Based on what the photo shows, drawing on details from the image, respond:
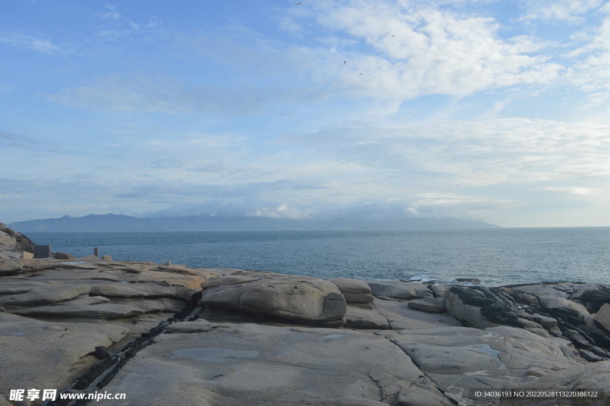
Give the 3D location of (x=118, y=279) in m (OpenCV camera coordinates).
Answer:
(-6.84, 2.82, 13.07)

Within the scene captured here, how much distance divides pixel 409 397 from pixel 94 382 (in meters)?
5.18

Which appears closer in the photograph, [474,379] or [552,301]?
[474,379]

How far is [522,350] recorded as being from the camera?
8.04m

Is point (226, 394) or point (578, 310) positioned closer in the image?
point (226, 394)

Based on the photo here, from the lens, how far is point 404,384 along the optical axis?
20.2 feet

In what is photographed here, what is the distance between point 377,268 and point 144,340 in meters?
41.8

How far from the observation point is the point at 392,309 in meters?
17.5

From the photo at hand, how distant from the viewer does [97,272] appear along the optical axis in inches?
552

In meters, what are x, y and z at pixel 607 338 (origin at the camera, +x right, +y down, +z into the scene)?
(12.18, 5.45, 14.33)

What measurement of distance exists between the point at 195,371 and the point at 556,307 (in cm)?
1909

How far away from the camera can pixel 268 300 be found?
11258 millimetres

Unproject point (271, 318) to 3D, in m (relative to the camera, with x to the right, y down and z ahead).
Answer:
(-1.09, 3.73, 11.47)

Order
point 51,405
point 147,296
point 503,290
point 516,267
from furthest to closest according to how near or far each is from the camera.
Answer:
point 516,267 > point 503,290 > point 147,296 > point 51,405

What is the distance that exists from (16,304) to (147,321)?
3.44 meters

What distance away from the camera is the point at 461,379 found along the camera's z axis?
21.1ft

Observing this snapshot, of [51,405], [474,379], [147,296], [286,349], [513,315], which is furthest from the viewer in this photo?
[513,315]

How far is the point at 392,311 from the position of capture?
17.0 m

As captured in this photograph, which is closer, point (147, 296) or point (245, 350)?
point (245, 350)

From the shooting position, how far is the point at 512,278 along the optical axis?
130 ft

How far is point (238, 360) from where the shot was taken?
22.7 ft

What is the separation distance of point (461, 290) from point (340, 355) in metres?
11.9

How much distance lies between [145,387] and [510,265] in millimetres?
55577
